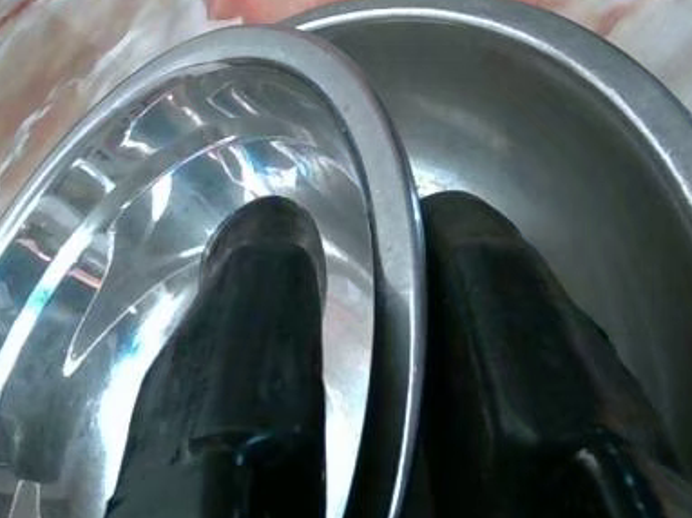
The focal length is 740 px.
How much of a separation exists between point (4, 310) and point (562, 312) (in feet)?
0.476

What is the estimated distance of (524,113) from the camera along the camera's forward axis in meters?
0.135

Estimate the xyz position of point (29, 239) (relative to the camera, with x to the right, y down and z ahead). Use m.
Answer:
(-0.078, -0.005, 0.172)

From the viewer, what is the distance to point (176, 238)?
171 millimetres

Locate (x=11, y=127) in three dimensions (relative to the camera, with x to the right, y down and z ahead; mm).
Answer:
(-176, -69, 365)

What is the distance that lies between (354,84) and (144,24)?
0.253 m

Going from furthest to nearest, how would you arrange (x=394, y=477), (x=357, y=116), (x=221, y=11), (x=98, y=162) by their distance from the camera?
(x=221, y=11) > (x=98, y=162) > (x=357, y=116) > (x=394, y=477)

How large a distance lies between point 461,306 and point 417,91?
87 millimetres

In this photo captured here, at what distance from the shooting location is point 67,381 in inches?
6.96

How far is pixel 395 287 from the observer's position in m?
0.079

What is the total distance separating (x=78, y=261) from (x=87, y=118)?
0.038 metres

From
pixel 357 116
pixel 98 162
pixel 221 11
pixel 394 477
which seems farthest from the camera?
pixel 221 11

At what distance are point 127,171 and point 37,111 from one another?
224 millimetres

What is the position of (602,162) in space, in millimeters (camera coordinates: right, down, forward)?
(41, -16, 122)

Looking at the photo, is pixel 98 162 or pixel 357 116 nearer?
pixel 357 116

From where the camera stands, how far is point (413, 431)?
0.071m

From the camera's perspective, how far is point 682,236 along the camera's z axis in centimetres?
10.4

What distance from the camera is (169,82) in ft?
0.470

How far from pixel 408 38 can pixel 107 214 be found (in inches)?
3.22

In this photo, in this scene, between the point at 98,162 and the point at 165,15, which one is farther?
the point at 165,15

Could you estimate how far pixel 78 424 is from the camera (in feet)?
0.574

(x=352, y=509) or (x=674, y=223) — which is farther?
(x=674, y=223)

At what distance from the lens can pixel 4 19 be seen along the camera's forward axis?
0.478m
